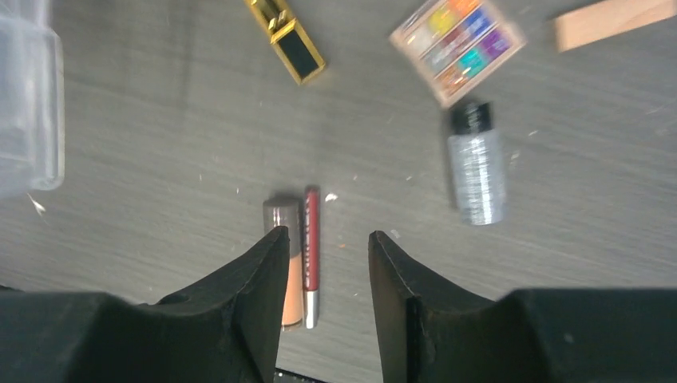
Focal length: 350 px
(1) The black cap at <471, 113> never gets reached by a sideways scan starting at the image centre if the scan goes which way, right or left?
[A] left
[B] right
Solution: A
(2) Viewing the camera frame correctly, on which side of the gripper is the black cap at <471, 113>, left or right?
[A] right
[B] left
Solution: A
